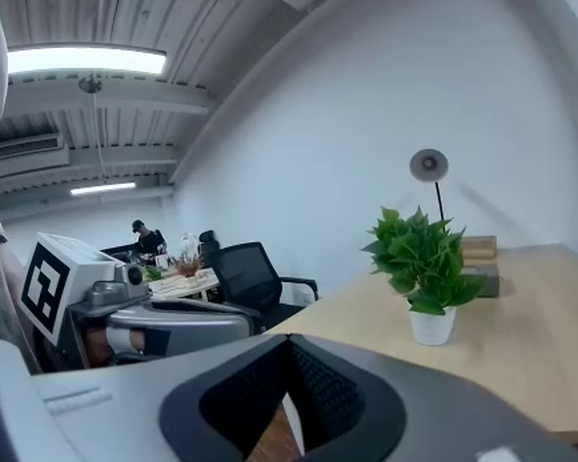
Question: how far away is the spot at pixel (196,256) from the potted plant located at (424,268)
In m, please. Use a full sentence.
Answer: In the real scene, the potted plant located at (424,268) and the spot at pixel (196,256) are separated by 1.24 m, point to point.

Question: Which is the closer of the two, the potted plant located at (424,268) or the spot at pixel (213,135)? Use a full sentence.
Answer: From the camera's viewpoint, the closer of the potted plant located at (424,268) and the spot at pixel (213,135) is the potted plant located at (424,268).

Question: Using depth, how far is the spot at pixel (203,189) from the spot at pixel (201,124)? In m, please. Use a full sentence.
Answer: The distance from the spot at pixel (203,189) to the spot at pixel (201,124) is 0.89 m.

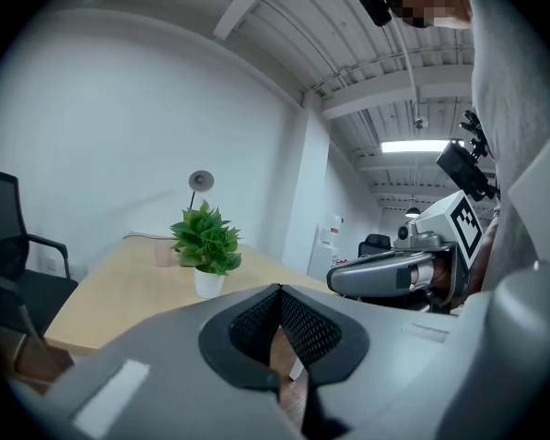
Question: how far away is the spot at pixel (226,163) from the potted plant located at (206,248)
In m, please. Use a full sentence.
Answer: In the real scene, the potted plant located at (206,248) and the spot at pixel (226,163) are separated by 0.99 m, point to point.

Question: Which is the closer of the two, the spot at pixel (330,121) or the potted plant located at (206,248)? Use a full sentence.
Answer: From the camera's viewpoint, the closer of the spot at pixel (330,121) and the potted plant located at (206,248) is the potted plant located at (206,248).

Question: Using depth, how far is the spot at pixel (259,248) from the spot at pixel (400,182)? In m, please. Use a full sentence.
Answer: The distance from the spot at pixel (259,248) to the spot at pixel (400,182) is 4.44 m.

